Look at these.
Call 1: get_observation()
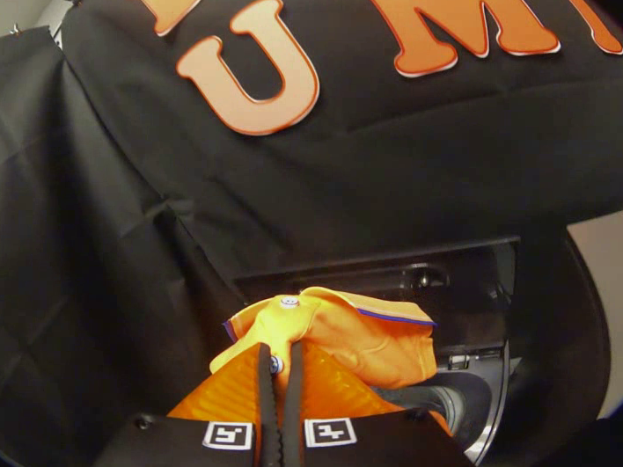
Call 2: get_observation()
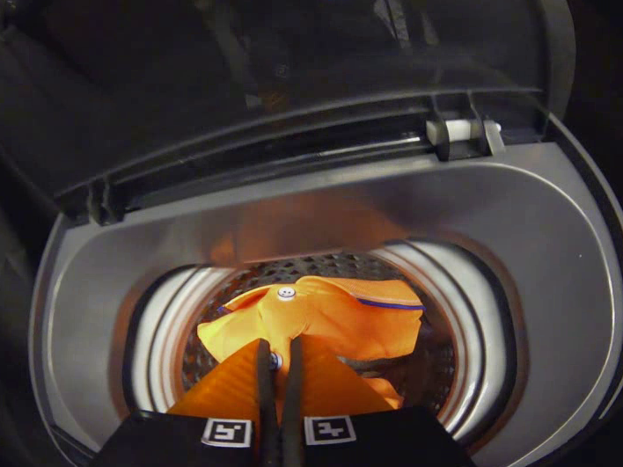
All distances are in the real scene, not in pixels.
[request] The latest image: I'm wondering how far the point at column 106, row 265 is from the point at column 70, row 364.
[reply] 9.7cm
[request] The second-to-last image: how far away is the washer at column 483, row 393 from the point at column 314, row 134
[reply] 60.6cm
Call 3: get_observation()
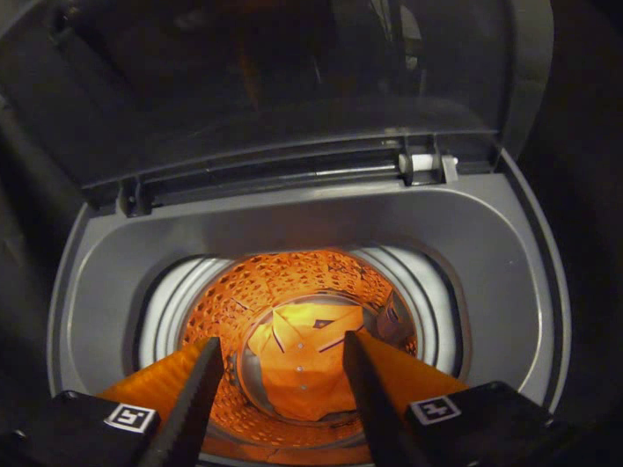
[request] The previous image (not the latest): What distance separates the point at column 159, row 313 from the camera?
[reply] 20.5cm
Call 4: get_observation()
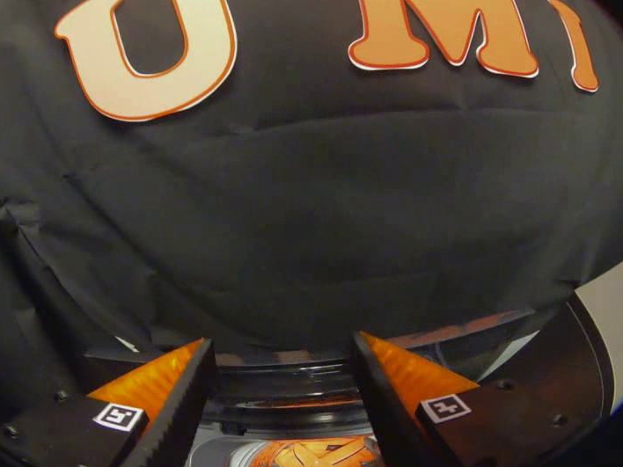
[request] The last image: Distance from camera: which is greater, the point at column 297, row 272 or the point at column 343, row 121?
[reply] The point at column 297, row 272
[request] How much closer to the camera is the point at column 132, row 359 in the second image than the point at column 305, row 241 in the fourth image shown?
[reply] 31.9cm
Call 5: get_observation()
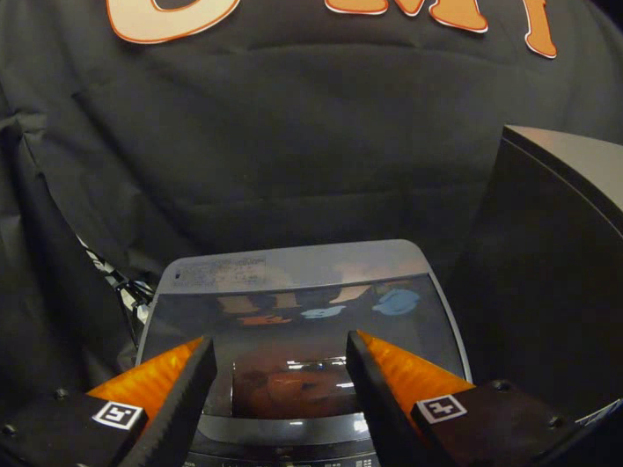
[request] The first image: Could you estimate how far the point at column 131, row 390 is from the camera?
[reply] 55.7cm
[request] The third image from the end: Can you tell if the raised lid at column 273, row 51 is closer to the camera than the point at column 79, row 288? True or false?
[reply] True
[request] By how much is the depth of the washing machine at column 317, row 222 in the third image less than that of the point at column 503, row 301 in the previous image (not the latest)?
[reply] 45.0cm
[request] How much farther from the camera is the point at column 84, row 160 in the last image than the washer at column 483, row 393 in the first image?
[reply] 19.1cm
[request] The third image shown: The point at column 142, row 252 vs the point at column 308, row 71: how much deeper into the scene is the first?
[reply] 8.8cm
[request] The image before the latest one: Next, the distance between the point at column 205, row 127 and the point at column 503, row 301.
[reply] 85.5cm
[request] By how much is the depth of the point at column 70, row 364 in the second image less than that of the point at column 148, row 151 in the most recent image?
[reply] 39.0cm
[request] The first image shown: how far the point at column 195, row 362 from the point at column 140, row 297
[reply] 28.3cm
